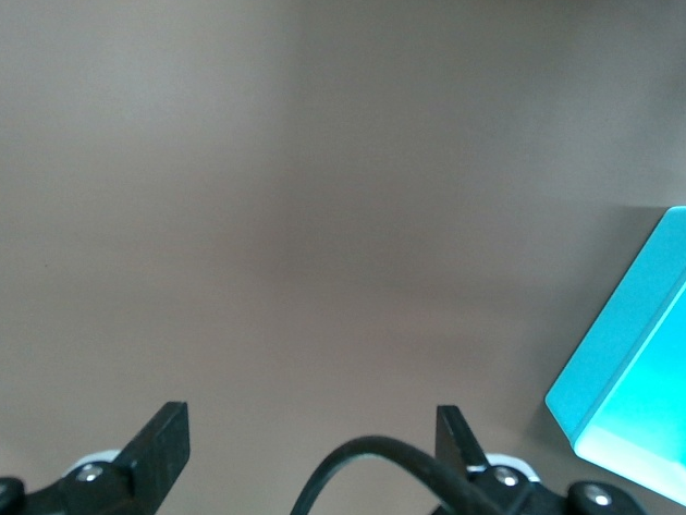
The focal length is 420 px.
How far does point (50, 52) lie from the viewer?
0.421 meters

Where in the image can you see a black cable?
[402,451]

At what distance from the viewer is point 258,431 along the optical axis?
52.9 centimetres

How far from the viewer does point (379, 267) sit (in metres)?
0.475

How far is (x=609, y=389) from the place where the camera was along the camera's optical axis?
0.406 meters

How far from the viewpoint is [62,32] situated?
41.6 cm

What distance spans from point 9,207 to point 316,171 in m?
0.343

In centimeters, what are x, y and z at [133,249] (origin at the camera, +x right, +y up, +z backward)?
(-23.6, 0.9, -47.2)

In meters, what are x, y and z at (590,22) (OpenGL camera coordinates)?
(0.241, 0.229, -0.407)

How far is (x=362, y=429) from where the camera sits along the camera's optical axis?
1.729ft

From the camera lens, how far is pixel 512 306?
0.486 m

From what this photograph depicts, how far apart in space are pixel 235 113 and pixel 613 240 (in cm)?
43.1

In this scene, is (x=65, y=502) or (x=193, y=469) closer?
(x=65, y=502)

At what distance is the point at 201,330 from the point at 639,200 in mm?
511

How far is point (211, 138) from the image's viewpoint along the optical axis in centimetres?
43.8

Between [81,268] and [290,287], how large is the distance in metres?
0.240

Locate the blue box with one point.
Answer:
(634, 367)

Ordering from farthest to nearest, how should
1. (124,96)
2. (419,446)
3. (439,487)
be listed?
(419,446), (124,96), (439,487)
